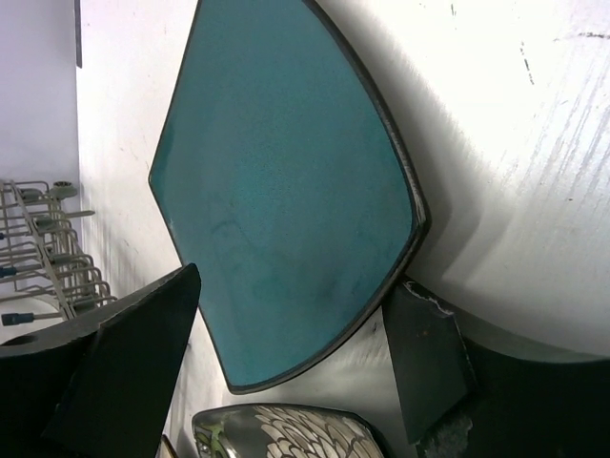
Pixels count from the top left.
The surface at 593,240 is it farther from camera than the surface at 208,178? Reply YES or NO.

NO

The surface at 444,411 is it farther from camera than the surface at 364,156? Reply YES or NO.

NO

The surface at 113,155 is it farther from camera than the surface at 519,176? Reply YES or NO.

YES

